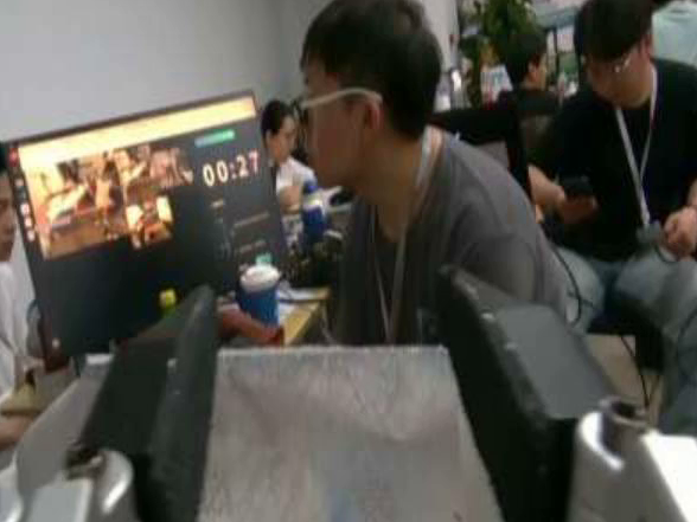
Compute the depth of the spot at <25, 160> in camera coordinates.
Approximately 1.10 meters.
Please compare the spot at <685, 307> and the spot at <205, 217> and say which is nearer to the camera.
The spot at <205, 217>.
Work out how far the spot at <691, 356> is from the camera's viewpoint.
Approximately 1.60 meters.
Length of the straight line joining the spot at <8, 32> and the spot at <25, 160>?
Approximately 2.10 meters.
Between the spot at <89, 57> and the spot at <114, 174>, what's closest to the camera?
The spot at <114, 174>.
So how far away from us is the spot at <8, 32> in this picture?
Approximately 2.76 meters.
What's the length of the vector from the spot at <685, 307> to the spot at <114, 174>?
Approximately 1.46 meters.
